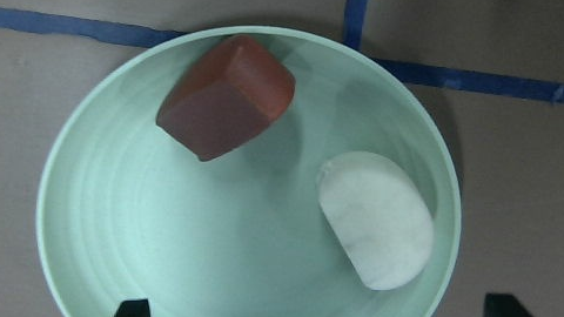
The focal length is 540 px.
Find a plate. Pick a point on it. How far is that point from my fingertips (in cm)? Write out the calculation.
Where the fingertips would meet: at (313, 312), depth ~ 16.0 cm
Plate: at (263, 309), depth ~ 29.1 cm
Forward = object depth - fingertip depth = 29.1 - 16.0 = 13.1 cm
Right of the fingertips ~ -1.6 cm
Down from the fingertips ~ 4.5 cm
Straight-line distance = sqrt(forward**2 + right**2 + down**2) = sqrt(13.1**2 + (-1.6)**2 + 4.5**2) = 13.9 cm
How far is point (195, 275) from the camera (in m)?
0.285
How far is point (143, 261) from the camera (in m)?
0.280
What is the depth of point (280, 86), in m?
0.222
